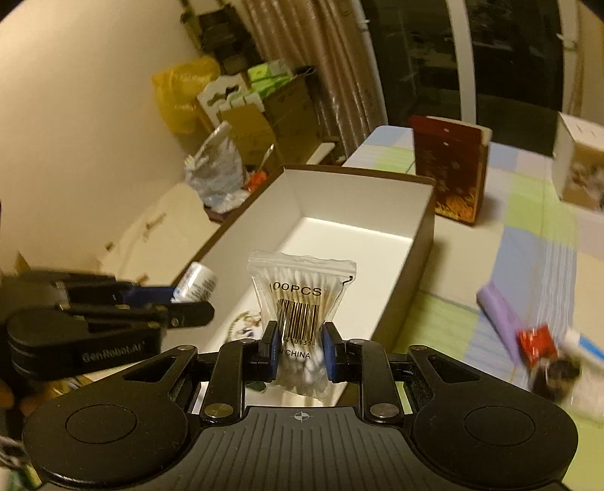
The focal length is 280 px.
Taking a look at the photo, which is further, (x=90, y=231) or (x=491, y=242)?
(x=90, y=231)

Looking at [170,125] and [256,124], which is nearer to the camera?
[256,124]

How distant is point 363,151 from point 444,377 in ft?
2.000

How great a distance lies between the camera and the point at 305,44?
1308 mm

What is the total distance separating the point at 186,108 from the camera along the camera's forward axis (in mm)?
1123

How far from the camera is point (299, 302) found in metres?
0.146

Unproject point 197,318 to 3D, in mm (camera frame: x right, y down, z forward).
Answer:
(-68, 42, 182)

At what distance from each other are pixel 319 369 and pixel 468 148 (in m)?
0.335

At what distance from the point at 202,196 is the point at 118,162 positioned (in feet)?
2.002

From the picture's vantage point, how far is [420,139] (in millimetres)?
338

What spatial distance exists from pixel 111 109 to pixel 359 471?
1548mm

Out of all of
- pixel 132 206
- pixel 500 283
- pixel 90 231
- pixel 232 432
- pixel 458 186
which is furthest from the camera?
pixel 132 206

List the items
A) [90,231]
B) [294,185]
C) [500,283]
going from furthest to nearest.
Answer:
1. [90,231]
2. [294,185]
3. [500,283]

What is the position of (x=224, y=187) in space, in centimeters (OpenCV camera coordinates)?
(-28.3, -28.1, 105.2)

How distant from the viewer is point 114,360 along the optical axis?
10.3cm

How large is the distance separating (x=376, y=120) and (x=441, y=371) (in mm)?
1740

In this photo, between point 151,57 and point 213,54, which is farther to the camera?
point 213,54

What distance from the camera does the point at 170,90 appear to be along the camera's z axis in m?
1.076

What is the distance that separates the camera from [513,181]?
403 millimetres

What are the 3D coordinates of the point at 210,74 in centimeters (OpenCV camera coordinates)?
(-42.7, -92.0, 113.3)

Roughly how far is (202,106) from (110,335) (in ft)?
4.220

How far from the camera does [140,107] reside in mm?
1118

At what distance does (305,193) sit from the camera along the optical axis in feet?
1.475
